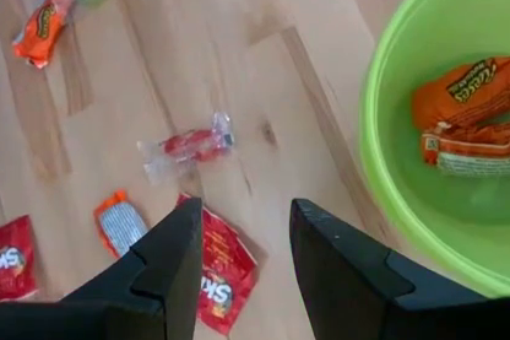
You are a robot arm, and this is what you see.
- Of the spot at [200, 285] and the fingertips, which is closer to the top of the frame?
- The fingertips
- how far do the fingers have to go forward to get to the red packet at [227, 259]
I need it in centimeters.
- About 14.8 cm
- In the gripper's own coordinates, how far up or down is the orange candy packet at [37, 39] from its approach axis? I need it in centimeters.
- Up: 2.6 cm
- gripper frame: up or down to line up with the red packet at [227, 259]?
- Down
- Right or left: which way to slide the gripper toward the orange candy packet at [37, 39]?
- Left
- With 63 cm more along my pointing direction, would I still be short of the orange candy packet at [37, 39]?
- No
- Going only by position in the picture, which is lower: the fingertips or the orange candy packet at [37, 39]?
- The fingertips
